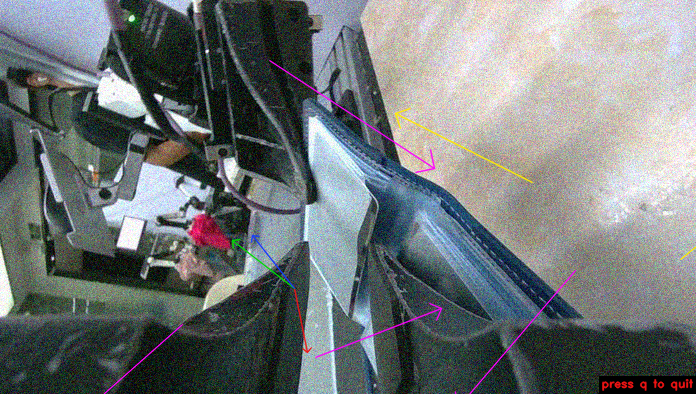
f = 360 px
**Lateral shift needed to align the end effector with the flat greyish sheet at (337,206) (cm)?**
Around 0.1 cm left.

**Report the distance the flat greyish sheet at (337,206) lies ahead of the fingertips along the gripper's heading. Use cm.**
The flat greyish sheet at (337,206): 2.2 cm.

